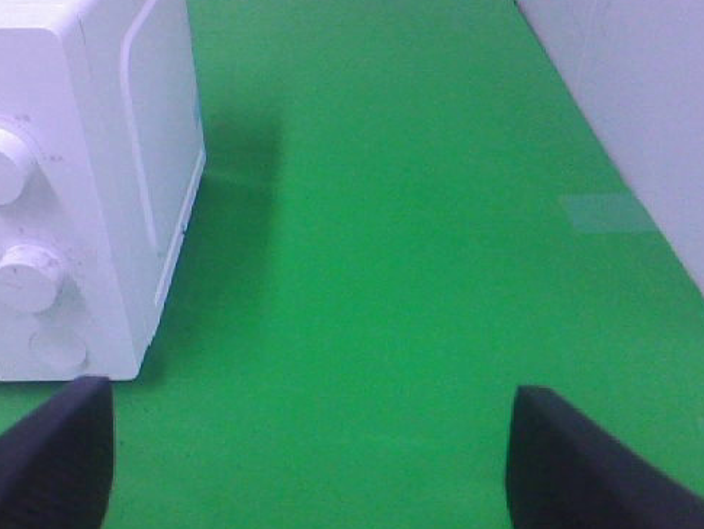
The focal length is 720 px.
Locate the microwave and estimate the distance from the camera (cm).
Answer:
(13, 167), 35.2 cm

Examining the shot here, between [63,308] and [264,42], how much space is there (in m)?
0.582

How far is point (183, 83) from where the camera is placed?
588 millimetres

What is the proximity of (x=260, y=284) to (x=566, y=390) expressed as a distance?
234mm

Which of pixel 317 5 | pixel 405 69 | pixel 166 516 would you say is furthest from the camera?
pixel 317 5

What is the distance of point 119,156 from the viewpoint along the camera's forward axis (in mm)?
418

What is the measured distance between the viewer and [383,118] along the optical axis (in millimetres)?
762

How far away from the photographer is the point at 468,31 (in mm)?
936

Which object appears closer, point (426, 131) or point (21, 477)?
point (21, 477)

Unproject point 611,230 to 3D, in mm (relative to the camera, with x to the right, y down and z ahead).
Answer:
(216, -29, 617)

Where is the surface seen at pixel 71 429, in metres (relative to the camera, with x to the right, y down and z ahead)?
(-0.040, 0.023, 0.102)

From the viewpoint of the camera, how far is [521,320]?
1.756 ft

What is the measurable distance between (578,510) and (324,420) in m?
0.376

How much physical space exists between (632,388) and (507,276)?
4.93 inches

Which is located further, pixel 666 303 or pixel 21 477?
pixel 666 303

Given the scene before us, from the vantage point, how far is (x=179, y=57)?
0.569 m

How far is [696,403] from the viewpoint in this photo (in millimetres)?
482

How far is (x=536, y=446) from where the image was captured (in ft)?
0.370
